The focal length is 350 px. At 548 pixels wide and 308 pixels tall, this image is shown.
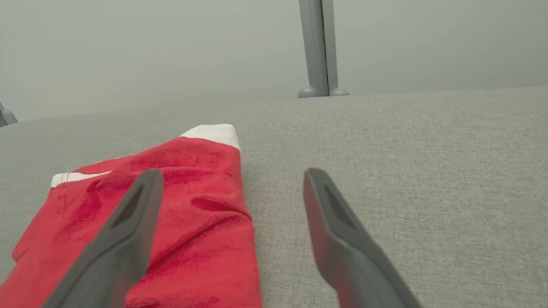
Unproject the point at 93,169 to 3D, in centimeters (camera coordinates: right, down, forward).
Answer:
(-14.3, 1.3, 26.1)

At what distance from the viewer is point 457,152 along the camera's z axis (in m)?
0.286

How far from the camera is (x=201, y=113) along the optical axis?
16.99 inches

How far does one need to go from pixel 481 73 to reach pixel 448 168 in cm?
46.4

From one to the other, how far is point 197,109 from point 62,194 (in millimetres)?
232

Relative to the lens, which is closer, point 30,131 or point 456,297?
point 456,297

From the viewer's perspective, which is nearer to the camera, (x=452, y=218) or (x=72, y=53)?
(x=452, y=218)

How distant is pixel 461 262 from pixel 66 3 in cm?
89.5

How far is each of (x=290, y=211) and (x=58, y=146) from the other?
0.334m

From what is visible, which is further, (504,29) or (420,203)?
(504,29)

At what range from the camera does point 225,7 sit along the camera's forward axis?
0.687m

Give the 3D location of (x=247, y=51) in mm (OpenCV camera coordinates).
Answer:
(-58, -217, 733)

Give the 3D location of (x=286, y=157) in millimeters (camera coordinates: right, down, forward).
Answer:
(10, 3, 310)

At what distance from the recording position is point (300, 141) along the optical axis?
1.087 ft

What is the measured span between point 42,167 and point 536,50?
0.745 m

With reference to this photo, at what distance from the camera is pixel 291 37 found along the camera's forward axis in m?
0.699

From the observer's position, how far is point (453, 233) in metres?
0.220

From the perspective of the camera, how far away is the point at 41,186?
13.17 inches

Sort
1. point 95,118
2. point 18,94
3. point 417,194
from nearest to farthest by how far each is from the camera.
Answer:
point 417,194 → point 95,118 → point 18,94

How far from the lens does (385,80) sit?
69.5cm

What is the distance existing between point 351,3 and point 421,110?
0.351 meters

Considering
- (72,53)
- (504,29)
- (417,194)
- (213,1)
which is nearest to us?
(417,194)

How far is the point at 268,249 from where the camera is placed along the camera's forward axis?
22.7cm
